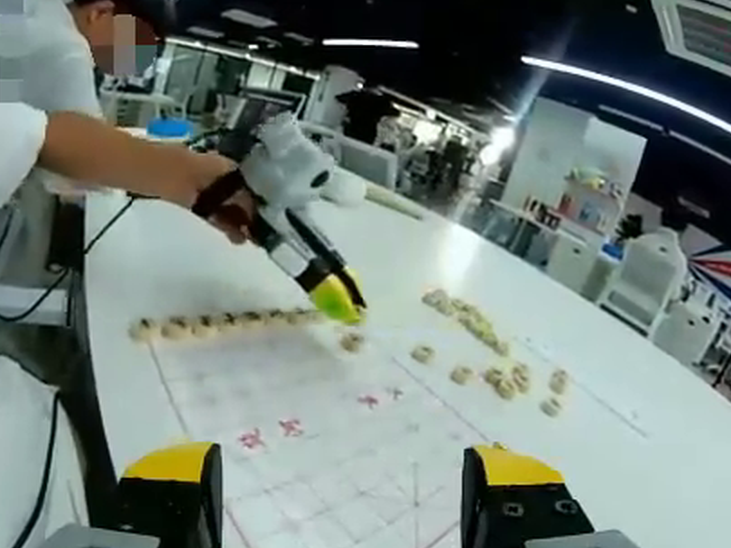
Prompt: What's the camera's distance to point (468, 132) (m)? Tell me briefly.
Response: Roughly 4.86m from the viewpoint.

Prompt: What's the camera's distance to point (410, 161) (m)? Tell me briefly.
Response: Roughly 4.99m from the viewpoint.

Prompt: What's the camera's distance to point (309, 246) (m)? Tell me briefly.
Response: Roughly 0.39m from the viewpoint.

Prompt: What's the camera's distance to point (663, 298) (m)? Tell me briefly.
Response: Roughly 1.99m from the viewpoint.

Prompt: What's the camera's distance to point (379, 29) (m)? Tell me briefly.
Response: Roughly 4.19m from the viewpoint.

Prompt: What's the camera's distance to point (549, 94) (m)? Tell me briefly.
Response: Roughly 4.42m from the viewpoint.

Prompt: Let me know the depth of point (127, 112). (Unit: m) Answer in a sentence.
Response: The camera is 4.02m from point (127, 112).

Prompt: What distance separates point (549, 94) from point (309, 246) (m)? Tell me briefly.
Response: Just about 5.38m.

